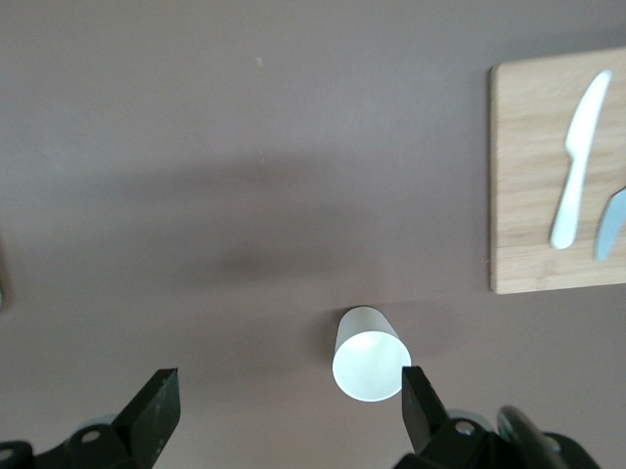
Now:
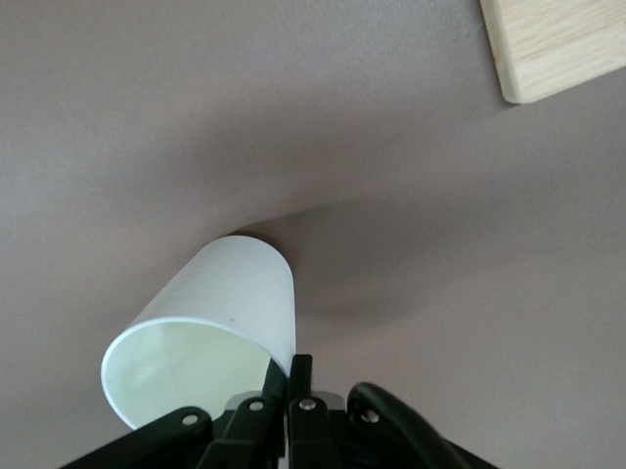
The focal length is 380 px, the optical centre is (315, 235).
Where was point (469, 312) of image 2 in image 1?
[455, 373]
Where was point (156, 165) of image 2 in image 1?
[341, 272]
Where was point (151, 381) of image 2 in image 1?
[337, 371]
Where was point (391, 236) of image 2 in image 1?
[432, 330]
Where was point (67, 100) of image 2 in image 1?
[314, 235]
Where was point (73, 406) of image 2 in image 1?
[227, 380]
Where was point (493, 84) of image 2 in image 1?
[490, 281]
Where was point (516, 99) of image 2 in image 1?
[495, 290]
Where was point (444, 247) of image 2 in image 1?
[453, 340]
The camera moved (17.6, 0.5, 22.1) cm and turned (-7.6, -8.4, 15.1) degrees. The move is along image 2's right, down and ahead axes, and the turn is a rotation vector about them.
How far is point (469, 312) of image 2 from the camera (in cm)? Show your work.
Same point in image 1: (455, 373)
Lens distortion: small
Corrected for the turn = (455, 373) rotated by (7.6, 8.4, -15.1) degrees = (543, 277)
Parallax in x = 543 - 469 = 74 px
Pixels from centre = 543 - 315 = 228 px
Depth = (focal length * move right - pixels from centre * move ahead) / parallax = (380 * 17.6 - 228 * 22.1) / 74 = (6688 - 5038.8) / 74 = 1649.2 / 74 = 22.3 cm
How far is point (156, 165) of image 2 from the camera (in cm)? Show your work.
Same point in image 1: (341, 272)
Lens distortion: small
Corrected for the turn = (341, 272) rotated by (7.6, 8.4, -15.1) degrees = (400, 207)
Parallax in x = 400 - 156 = 244 px
Pixels from centre = 400 - 315 = 85 px
Depth = (focal length * move right - pixels from centre * move ahead) / parallax = (380 * 17.6 - 85 * 22.1) / 244 = (6688 - 1878.5) / 244 = 4809.5 / 244 = 19.7 cm
